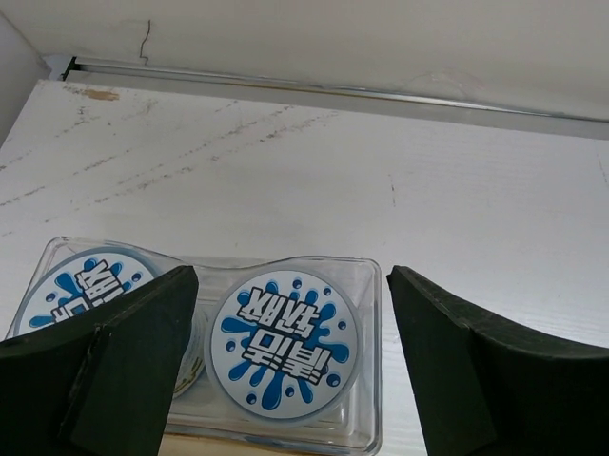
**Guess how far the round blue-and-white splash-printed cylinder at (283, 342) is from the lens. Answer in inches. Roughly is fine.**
6 in, roughly.

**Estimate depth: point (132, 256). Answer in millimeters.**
Around 163 mm.

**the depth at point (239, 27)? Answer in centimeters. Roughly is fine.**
Point (239, 27) sits about 27 cm away.

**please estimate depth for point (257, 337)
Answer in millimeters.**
Maybe 147 mm.

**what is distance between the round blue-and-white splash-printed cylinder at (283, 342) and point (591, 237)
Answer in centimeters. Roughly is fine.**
22 cm

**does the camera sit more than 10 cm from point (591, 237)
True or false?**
True

